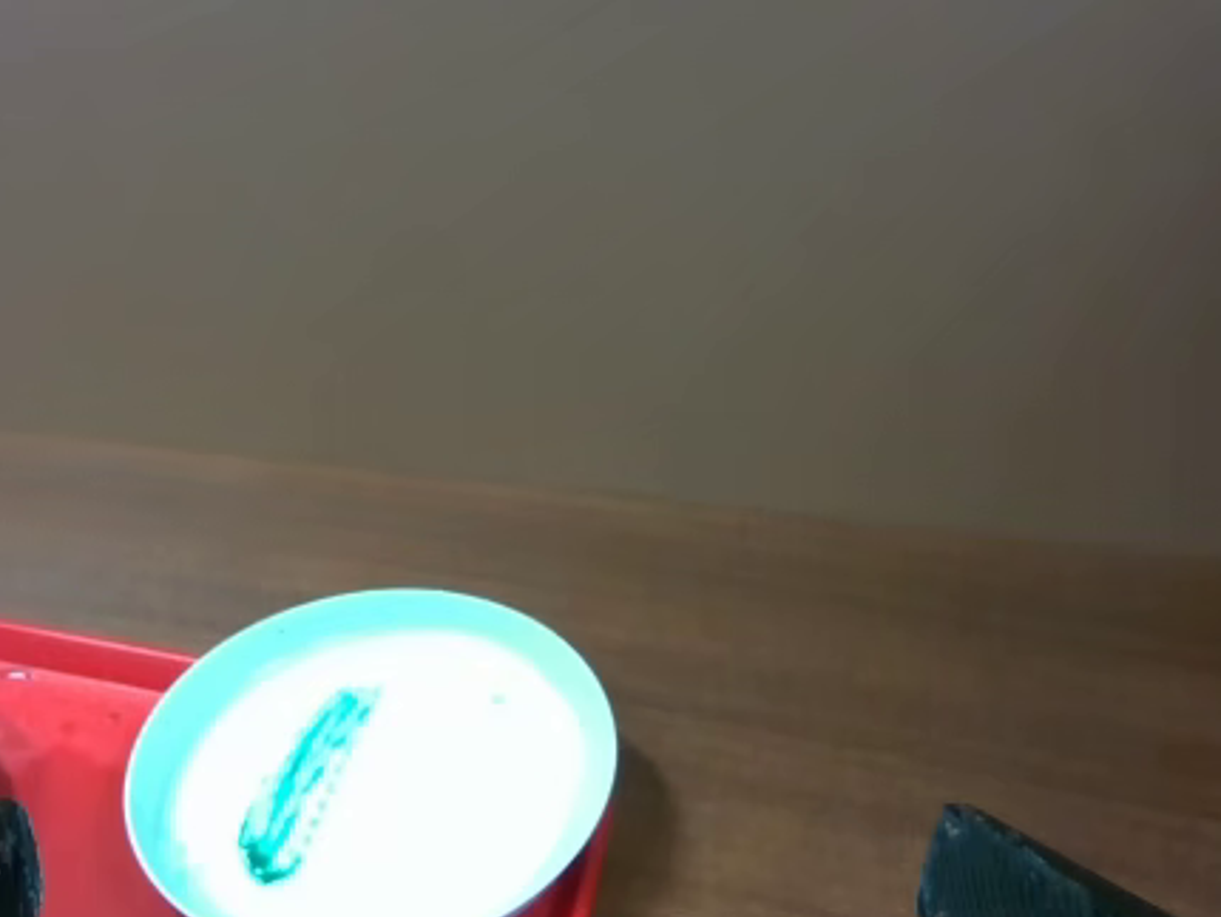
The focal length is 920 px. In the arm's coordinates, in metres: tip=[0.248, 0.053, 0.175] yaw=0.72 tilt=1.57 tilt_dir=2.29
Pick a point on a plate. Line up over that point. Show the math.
Plate: at (370, 765)
Going straight down, the gripper lands: below the picture
Gap right in the picture ≈ -0.045 m
Gap up in the picture ≈ 0.216 m
Picture right, in the arm's axes = (cos(yaw), sin(yaw)) = (cos(0.72), sin(0.72)) = (0.752, 0.659)
Picture up, in the arm's axes = (-sin(yaw), cos(yaw)) = (-0.659, 0.752)
Move = gap right * picture right + gap up * picture up = -0.045 * (0.752, 0.659) + 0.216 * (-0.659, 0.752) = (-0.176, 0.133) m
New position = tip + move = (0.248, 0.053) + (-0.176, 0.133) = (0.072, 0.186) m
Distance to move = sqrt((-0.176)^2 + 0.133^2) = 0.221 m
Already lined up (within 0.02 m)? 0.221 >= 0.02, so no
